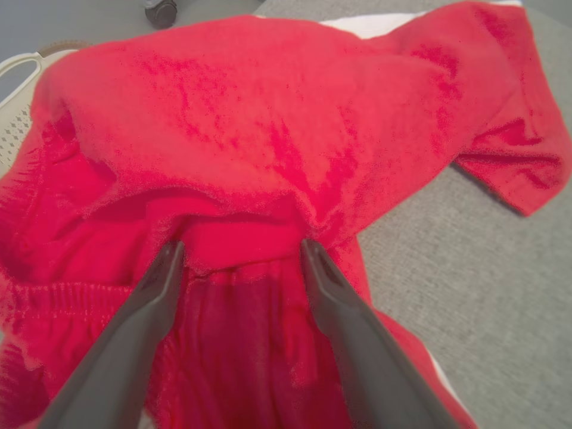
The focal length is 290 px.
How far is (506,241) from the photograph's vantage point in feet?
0.43

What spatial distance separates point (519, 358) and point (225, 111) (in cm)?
14.5

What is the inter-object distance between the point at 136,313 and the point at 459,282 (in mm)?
119

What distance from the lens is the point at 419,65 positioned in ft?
0.42

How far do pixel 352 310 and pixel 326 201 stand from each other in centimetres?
4.3

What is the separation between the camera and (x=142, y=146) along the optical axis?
0.09 metres

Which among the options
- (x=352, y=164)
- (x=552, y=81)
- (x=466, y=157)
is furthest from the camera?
(x=552, y=81)

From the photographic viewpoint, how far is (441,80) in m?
0.13

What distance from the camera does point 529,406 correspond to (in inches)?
4.35

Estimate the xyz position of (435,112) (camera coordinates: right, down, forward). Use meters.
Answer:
(0.059, -0.041, 0.125)

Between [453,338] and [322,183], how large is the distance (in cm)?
7.7

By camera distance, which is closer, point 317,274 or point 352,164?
point 317,274

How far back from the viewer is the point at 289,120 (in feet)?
0.37

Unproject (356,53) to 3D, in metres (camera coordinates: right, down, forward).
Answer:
(0.030, -0.069, 0.132)

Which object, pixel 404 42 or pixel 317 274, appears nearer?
pixel 317 274

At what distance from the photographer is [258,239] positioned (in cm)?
10.4

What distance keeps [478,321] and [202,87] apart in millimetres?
139

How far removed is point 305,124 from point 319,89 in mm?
16

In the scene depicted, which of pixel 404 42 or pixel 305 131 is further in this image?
pixel 404 42

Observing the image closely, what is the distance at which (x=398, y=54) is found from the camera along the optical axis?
135mm

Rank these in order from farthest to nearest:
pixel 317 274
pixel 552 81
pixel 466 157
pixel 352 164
pixel 552 81 → pixel 466 157 → pixel 352 164 → pixel 317 274

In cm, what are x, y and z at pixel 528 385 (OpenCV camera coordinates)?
(9.0, 6.4, 11.3)

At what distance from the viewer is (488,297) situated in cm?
12.3
